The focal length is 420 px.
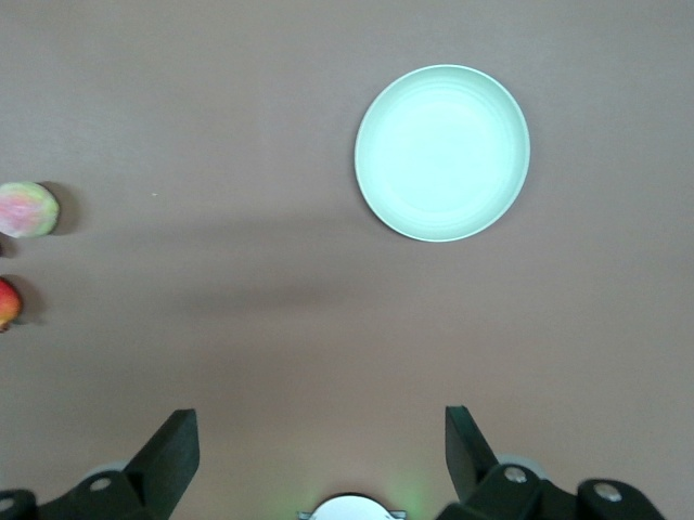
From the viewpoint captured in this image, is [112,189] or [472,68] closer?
[472,68]

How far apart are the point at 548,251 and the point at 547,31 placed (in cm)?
28.7

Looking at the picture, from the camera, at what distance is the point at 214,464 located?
70.5 centimetres

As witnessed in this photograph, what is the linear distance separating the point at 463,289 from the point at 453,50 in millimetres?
324

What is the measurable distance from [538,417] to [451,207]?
0.367m

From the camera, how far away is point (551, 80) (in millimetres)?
539

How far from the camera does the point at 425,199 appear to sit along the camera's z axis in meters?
0.578

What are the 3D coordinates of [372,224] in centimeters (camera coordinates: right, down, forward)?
(3.2, -5.2, 59.4)

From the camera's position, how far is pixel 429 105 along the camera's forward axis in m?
0.549

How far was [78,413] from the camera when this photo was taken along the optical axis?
0.691 metres

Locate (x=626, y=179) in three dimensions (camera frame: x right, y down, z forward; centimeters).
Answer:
(37.5, -11.2, 56.4)

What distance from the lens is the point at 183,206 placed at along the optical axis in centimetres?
59.9

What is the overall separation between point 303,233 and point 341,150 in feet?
0.420

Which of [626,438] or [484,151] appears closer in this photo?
[484,151]

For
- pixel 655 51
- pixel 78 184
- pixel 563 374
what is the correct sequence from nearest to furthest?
pixel 655 51
pixel 78 184
pixel 563 374

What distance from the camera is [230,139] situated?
57.3 centimetres

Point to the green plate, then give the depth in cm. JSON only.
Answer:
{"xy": [442, 153], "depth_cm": 56.3}

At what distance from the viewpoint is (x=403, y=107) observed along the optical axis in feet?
1.800
